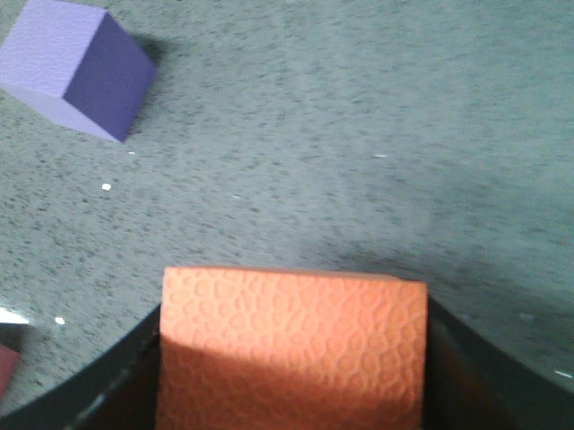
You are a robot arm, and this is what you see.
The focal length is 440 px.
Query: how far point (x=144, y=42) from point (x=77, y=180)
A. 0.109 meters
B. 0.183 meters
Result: A. 0.109 meters
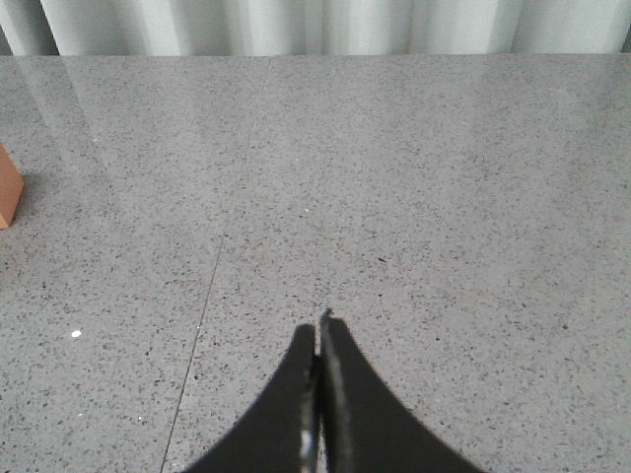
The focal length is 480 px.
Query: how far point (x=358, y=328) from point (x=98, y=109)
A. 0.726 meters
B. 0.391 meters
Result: B. 0.391 meters
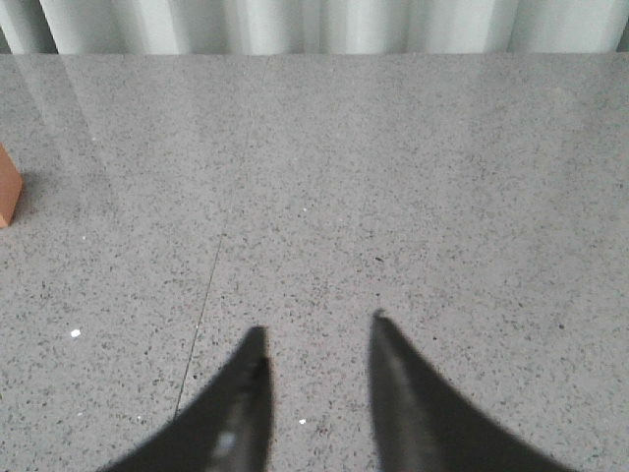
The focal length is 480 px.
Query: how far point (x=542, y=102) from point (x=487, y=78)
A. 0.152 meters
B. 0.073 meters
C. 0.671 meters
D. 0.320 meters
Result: B. 0.073 meters
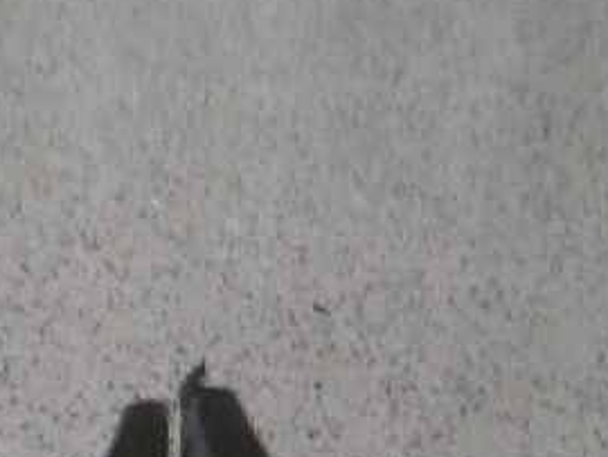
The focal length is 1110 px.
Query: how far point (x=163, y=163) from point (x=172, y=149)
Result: 0.009 meters
